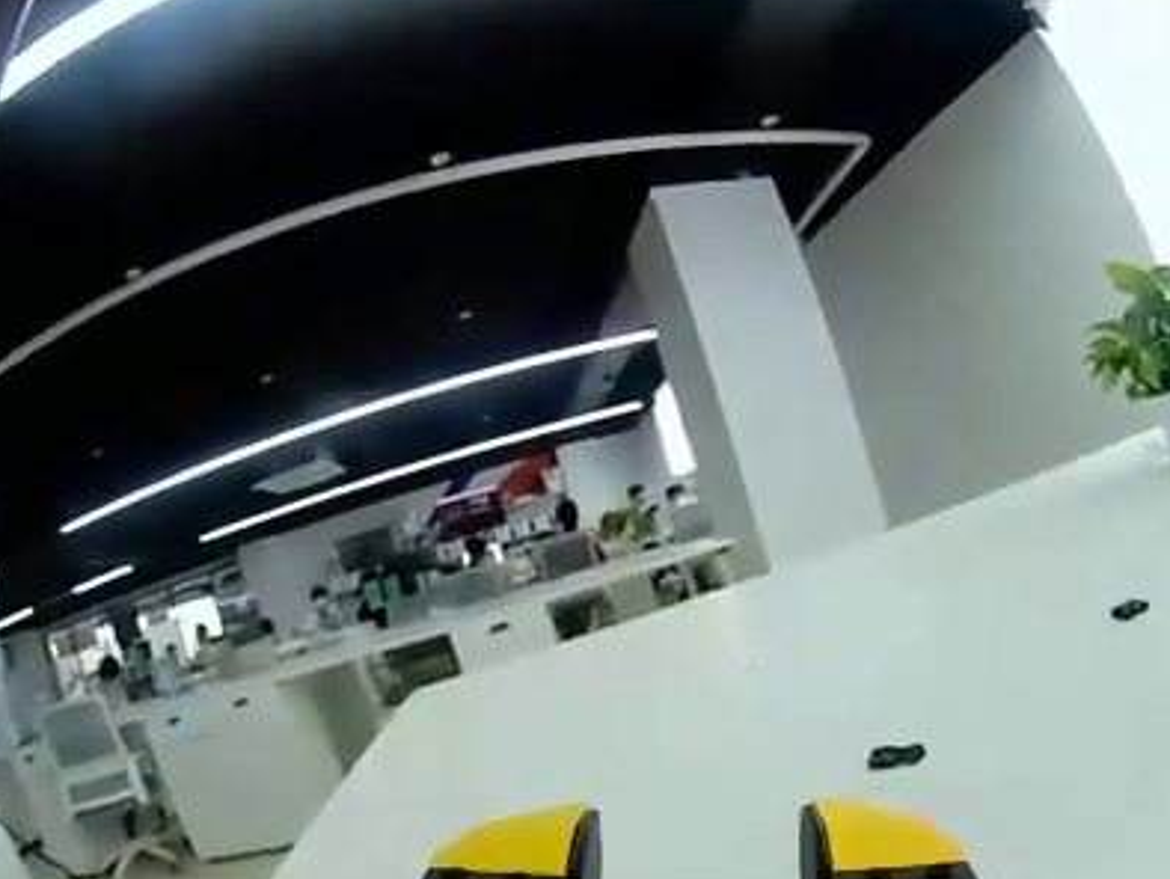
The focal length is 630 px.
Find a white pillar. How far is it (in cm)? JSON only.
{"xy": [785, 476], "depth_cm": 310.5}
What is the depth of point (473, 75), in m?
2.034
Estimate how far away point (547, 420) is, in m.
4.932
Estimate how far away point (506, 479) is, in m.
4.793
